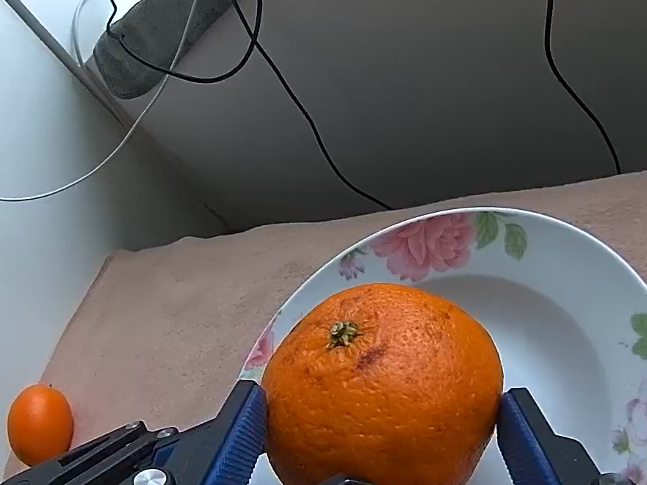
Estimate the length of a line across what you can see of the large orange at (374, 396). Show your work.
Actual span ≈ 6.4 cm
Edge pixels: (269, 361), (490, 435)
Span in the image = √((490 − 269)² + (435 − 361)²) = 233 px
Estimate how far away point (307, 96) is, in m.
0.372
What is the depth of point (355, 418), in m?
0.102
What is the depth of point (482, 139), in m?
0.359
